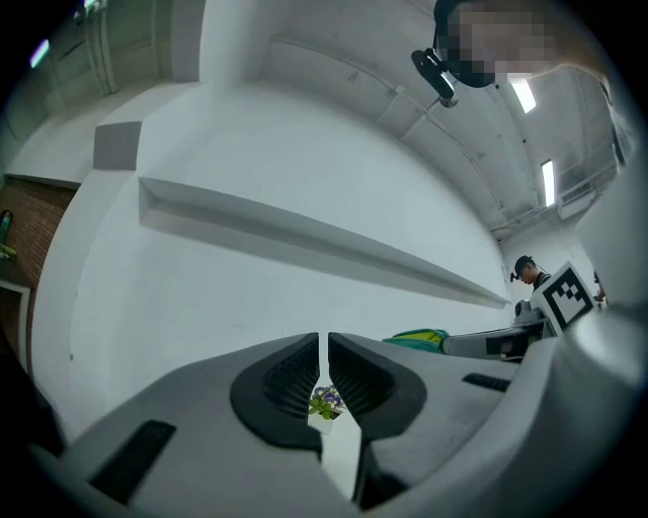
depth of the pouch located at (423, 336)
Use a full sentence.
The pouch located at (423, 336) appears at a camera distance of 186 millimeters.
Tell me the distance from the viewpoint to the point at (403, 140). Use a full sentence.
Seen from the camera, the point at (403, 140) lies at a depth of 1469 millimeters.
How far does the camera sit from the point at (462, 245)? Use a full sentence.
From the viewpoint of this photo, the point at (462, 245) is 1184 millimeters away.
Can you measure the pouch located at (423, 336) to the point at (403, 140)? Use a full sentence.
The estimated distance from the point at (403, 140) to the pouch located at (423, 336) is 2201 millimeters.
what's the real distance the point at (407, 189) to the point at (438, 171)
Use a full sentence.
Going straight from the point at (407, 189) to the point at (438, 171) covers 1506 millimeters.
In this picture, how far from the camera is the point at (397, 327)? Use a full sentence.
Along the camera's viewing axis, the point at (397, 327) is 773 millimeters out.
What's the depth of the point at (438, 171) in this frame? Use a full sentence.
Along the camera's viewing axis, the point at (438, 171) is 1756 millimeters out.
Camera-to-point at (407, 189) range? Use a full sentence.
The point at (407, 189) sits 1020 millimeters from the camera.
